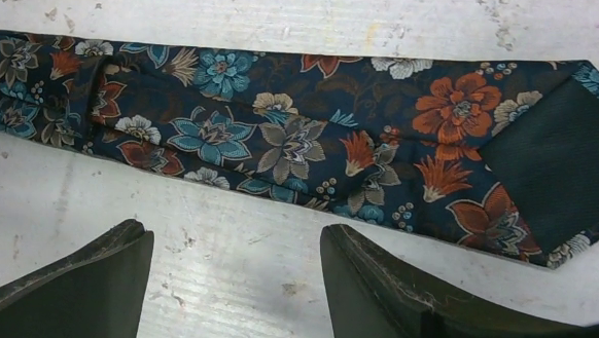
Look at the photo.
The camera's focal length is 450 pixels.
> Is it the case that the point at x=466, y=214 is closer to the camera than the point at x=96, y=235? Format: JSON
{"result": true}
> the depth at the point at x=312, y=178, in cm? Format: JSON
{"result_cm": 20.3}
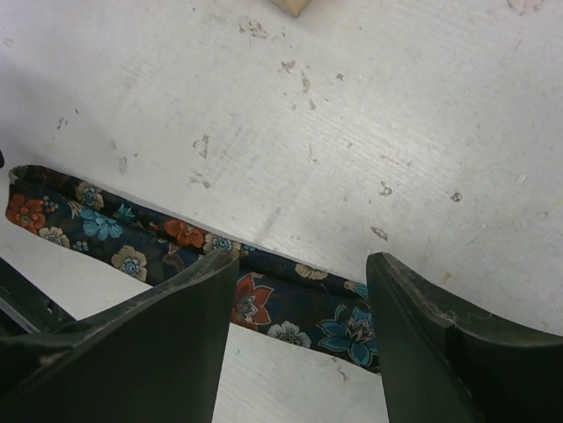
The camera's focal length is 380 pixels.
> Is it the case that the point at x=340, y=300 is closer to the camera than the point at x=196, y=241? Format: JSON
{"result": true}
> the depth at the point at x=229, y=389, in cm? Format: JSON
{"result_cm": 23.3}
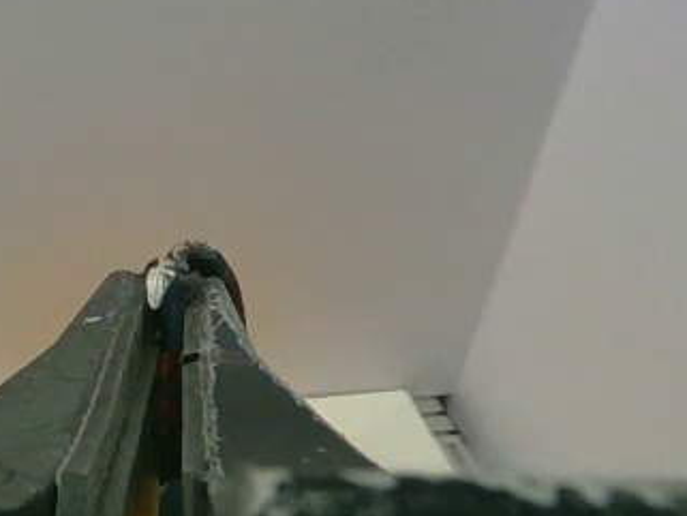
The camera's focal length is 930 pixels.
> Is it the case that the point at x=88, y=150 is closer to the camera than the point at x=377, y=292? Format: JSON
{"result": true}
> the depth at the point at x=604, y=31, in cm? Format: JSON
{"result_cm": 86.4}
